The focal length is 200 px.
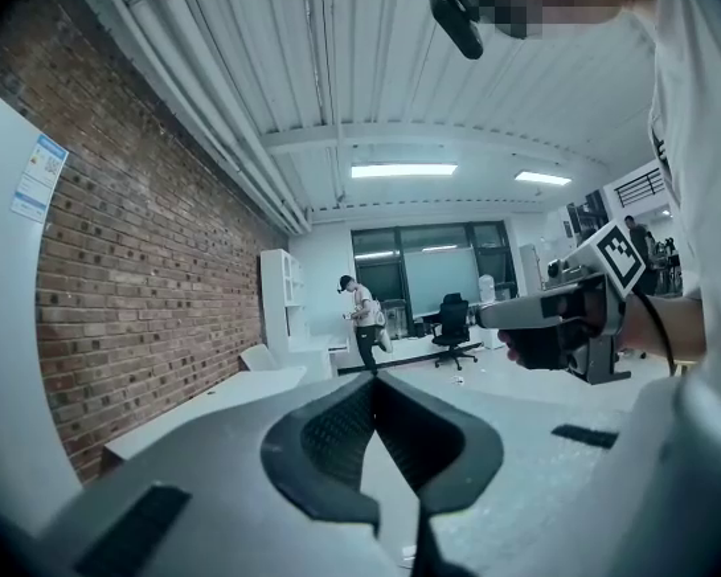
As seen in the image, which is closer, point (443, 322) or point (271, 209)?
point (271, 209)

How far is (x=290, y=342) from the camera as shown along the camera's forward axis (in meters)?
2.438

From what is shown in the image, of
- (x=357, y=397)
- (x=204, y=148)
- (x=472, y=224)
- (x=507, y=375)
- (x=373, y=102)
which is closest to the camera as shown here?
(x=357, y=397)

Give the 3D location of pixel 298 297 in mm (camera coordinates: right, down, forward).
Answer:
(-849, 123, 2684)

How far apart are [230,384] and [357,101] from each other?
2507 mm

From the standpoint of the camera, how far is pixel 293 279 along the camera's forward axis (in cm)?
250.3

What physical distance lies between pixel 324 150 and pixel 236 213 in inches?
46.93

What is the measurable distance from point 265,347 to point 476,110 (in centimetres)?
332.5

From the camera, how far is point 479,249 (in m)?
3.852

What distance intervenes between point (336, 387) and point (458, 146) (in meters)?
2.479

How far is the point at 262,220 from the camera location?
7.868 feet

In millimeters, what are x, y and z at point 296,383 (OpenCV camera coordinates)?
(-428, 640, 1268)

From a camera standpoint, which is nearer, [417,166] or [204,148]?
[204,148]

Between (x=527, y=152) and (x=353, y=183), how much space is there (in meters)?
2.383

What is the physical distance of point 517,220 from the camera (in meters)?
3.647

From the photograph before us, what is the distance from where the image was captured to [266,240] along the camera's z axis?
2.492 metres

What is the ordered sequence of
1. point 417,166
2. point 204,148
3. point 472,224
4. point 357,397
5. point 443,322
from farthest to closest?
1. point 472,224
2. point 443,322
3. point 417,166
4. point 204,148
5. point 357,397

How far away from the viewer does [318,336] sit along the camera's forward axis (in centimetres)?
302.8

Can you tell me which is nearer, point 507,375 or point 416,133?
point 416,133

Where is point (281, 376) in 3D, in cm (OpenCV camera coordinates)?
(-60.4, 67.5, 142.7)

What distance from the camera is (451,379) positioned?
241.7cm

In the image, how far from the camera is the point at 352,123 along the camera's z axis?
5.149 ft

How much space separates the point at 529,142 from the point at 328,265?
3.537 m
